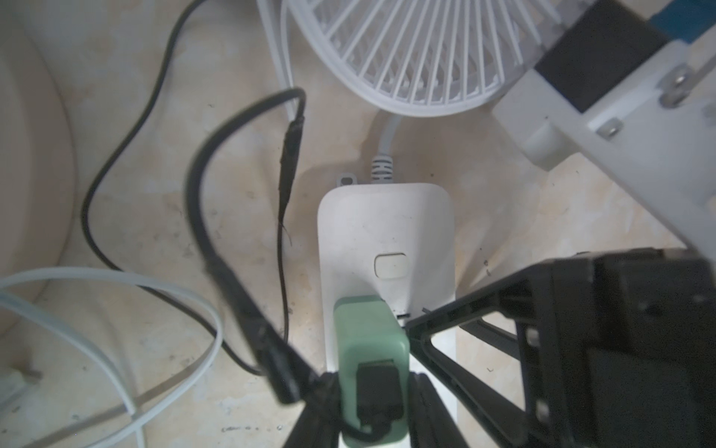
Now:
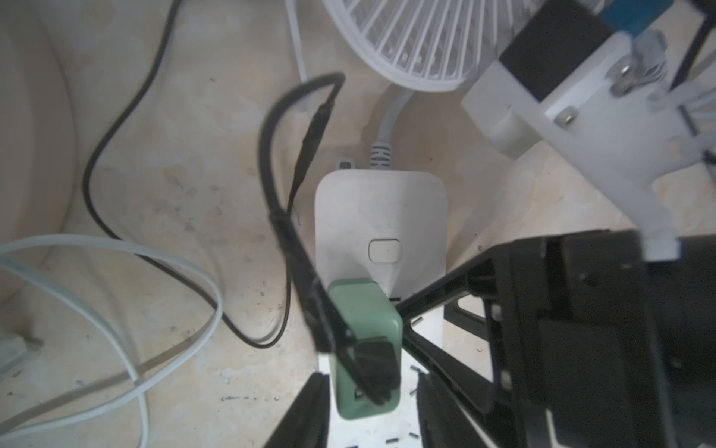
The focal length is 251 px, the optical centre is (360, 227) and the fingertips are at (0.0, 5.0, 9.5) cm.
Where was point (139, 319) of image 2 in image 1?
[137, 348]
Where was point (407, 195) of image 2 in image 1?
[411, 208]
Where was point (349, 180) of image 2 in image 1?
[351, 195]
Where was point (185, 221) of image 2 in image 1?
[184, 247]
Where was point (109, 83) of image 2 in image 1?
[109, 113]
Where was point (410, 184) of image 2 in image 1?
[414, 197]
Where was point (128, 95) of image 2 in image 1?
[127, 124]
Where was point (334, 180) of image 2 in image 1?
[336, 197]
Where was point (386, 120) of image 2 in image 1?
[386, 134]
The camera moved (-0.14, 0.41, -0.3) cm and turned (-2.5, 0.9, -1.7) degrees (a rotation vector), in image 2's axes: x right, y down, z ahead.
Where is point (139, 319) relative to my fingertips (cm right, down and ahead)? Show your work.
In image 1: (137, 348)
Lens distortion: small, but non-square pixels can throw off triangulation
Estimated depth ≈ 13.3 cm
Right of the camera ≈ -11.8 cm
Down from the camera ≈ 4.5 cm
Offset = (right, down, depth) − fingertips = (-11.8, 4.5, 13.3) − (0.0, 5.0, 9.5) = (-11.8, -0.5, 3.8) cm
Between the fingers? no
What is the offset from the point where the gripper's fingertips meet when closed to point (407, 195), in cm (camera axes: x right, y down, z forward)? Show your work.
In image 1: (411, 208)
Lens distortion: small
Without the rotation = (411, 208) rotated by (2.5, -0.9, 1.7) degrees = (408, 198)
Disparity in y = 198 − 195 = 3 px, too small to triangulate
Estimated depth ≈ 12.5 cm
Right of the camera = (x − centre x) × depth / focal length = (407 − 360) × 12.5 / 251 = 2.3 cm
Down from the camera = (y − centre y) × depth / focal length = (195 − 227) × 12.5 / 251 = -1.6 cm
Offset = (right, down, depth) − fingertips = (2.3, -1.6, 12.5) − (0.0, 5.0, 9.5) = (2.3, -6.6, 3.0) cm
Between the fingers? no
